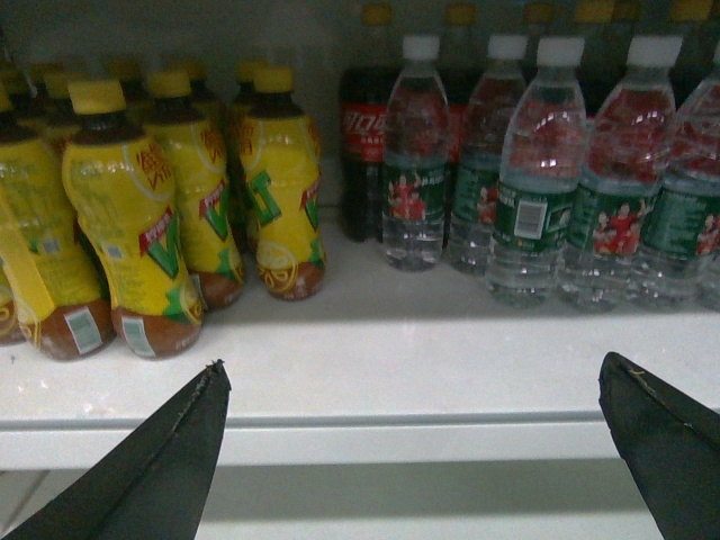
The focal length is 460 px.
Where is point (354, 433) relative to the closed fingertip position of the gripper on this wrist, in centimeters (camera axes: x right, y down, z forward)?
(-1.9, 8.2, 21.2)

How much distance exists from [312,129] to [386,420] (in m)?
0.234

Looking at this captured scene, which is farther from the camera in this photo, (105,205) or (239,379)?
(239,379)

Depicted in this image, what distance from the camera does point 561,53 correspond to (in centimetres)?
32.9

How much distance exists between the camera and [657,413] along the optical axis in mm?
82

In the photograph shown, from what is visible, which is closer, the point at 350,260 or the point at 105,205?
the point at 105,205

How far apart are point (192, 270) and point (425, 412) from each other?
9.04 inches

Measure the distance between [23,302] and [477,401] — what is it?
0.341m

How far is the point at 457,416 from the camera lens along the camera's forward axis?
31.9 cm

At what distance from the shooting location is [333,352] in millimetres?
374

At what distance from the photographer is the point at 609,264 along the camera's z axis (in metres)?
0.387

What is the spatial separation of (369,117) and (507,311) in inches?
9.29

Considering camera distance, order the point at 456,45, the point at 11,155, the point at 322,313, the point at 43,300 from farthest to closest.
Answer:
the point at 456,45 > the point at 322,313 > the point at 43,300 > the point at 11,155

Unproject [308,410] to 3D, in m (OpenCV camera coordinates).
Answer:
(-0.044, 0.090, 0.321)

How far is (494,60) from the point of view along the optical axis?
0.386m

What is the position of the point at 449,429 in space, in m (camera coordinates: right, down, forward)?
(0.055, 0.102, 0.313)

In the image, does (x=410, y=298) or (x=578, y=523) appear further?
(x=578, y=523)

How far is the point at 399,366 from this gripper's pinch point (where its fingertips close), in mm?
263

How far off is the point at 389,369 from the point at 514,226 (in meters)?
0.162

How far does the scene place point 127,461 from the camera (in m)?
0.069

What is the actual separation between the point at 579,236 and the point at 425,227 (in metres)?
0.143

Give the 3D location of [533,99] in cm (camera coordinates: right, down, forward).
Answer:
(12.7, -14.3, 34.7)

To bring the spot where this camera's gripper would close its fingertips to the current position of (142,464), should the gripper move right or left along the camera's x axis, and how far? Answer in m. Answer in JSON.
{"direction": "left", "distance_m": 0.043}

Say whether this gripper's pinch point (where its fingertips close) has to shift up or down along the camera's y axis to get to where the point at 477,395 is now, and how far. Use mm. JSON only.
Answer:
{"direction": "down", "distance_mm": 60}

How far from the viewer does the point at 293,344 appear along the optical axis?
1.252 feet

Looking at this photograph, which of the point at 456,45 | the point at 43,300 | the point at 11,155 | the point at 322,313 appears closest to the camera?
the point at 11,155

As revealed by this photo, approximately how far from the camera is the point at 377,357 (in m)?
0.369
